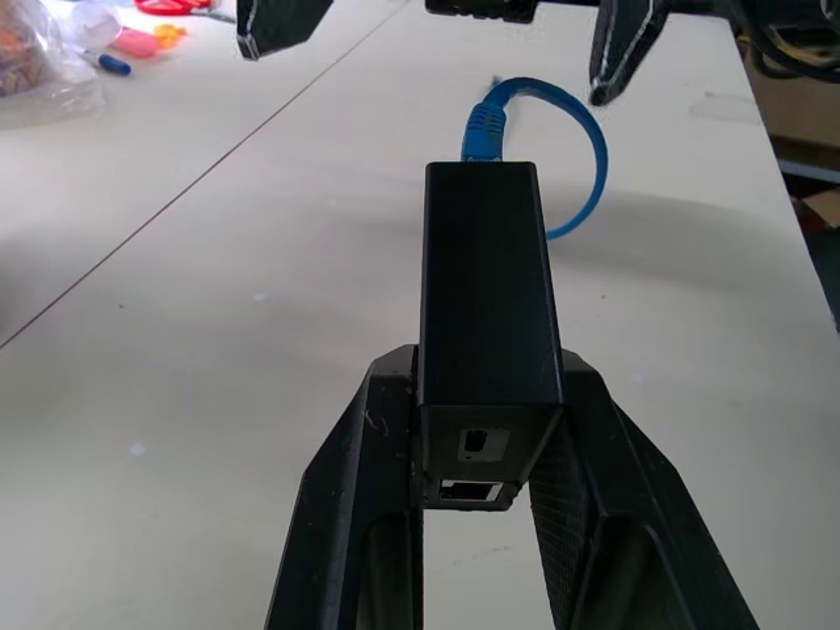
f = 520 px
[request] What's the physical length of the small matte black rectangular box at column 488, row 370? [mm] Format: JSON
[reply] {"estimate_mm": 62}
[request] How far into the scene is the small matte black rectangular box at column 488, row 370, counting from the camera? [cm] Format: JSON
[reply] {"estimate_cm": 6.7}
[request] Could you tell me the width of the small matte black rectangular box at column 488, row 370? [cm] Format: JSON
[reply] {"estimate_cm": 1.9}
